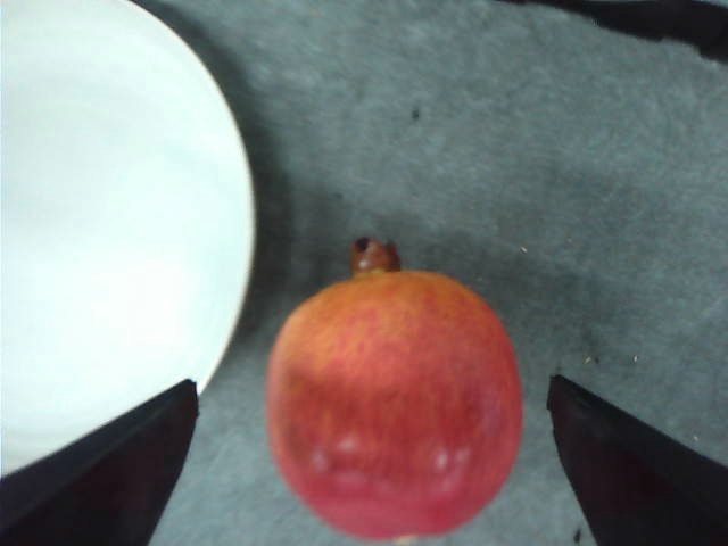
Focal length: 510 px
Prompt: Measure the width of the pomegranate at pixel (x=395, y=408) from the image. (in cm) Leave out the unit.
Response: 7.2

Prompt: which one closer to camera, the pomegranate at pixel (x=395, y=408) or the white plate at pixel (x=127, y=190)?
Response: pomegranate

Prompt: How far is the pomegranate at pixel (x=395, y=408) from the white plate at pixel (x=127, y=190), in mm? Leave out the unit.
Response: 153

